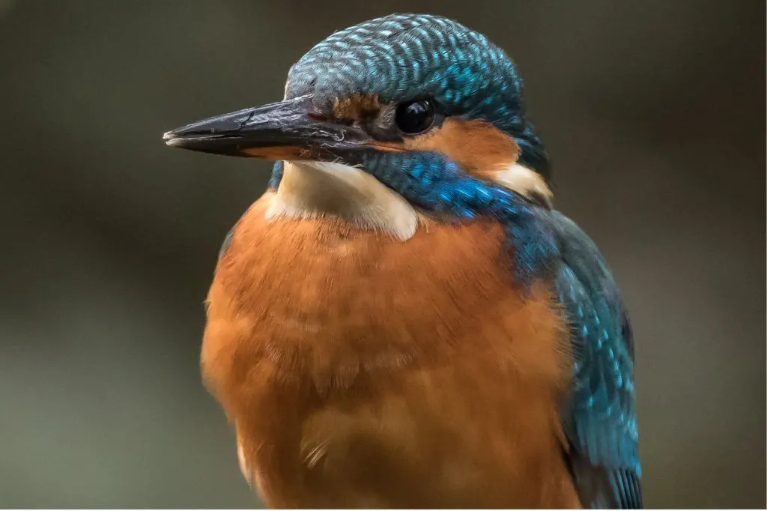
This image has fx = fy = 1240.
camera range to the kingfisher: 172 mm.
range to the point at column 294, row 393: 173 mm.
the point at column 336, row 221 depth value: 173 mm.
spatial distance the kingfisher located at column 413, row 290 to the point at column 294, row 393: 22 mm.
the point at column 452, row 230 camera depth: 176 mm.
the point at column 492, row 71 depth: 180 mm.
